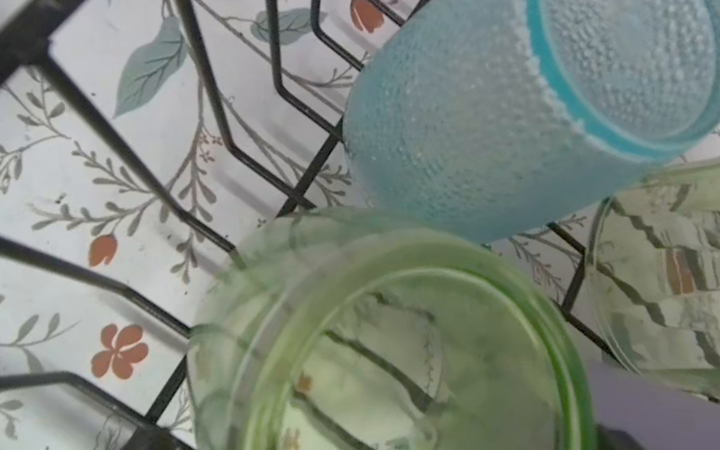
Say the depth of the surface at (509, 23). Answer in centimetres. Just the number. 9.9
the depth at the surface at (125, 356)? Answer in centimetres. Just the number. 18.4
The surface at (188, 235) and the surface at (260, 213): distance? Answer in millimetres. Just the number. 26
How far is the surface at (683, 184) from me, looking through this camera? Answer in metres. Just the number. 0.179
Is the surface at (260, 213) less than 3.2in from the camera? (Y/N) N
